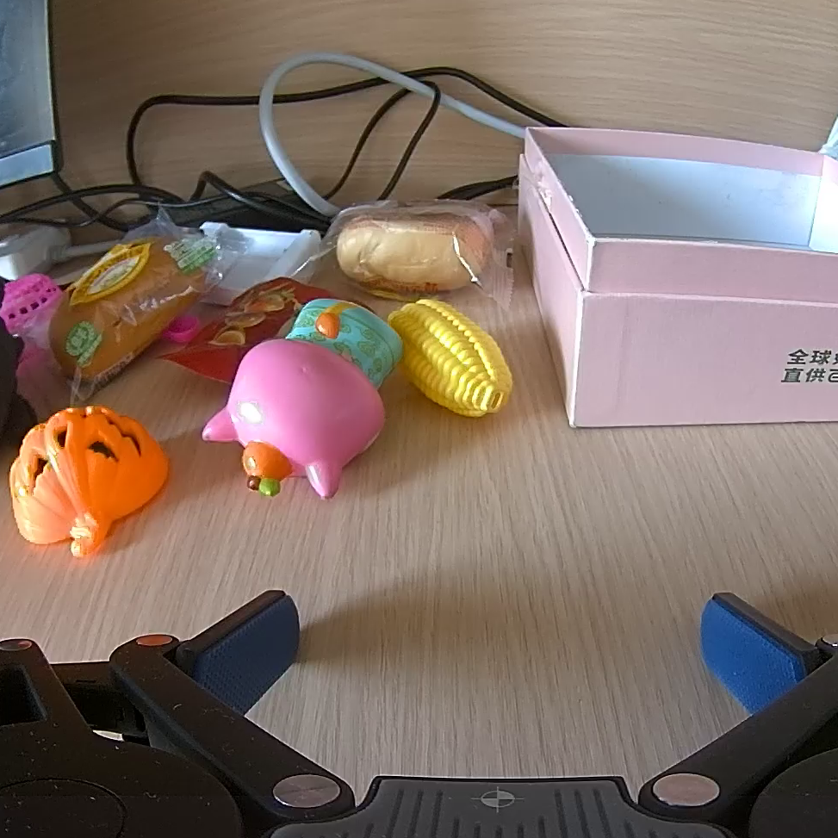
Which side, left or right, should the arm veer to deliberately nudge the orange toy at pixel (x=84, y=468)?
left
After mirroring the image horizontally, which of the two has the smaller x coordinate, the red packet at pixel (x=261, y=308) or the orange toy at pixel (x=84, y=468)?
the red packet
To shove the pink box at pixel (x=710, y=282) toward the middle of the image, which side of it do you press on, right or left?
right
